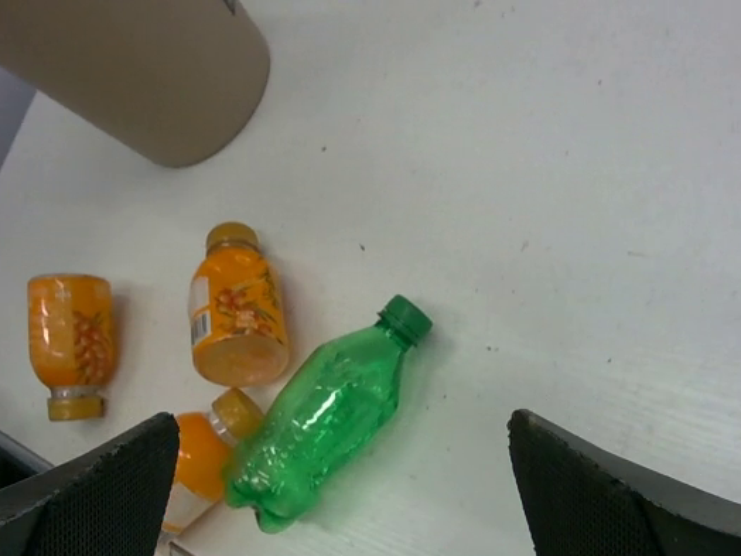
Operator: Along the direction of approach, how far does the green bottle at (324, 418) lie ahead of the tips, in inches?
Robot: ~3.7 in
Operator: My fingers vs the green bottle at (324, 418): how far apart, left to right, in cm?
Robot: 1.3 cm to the left
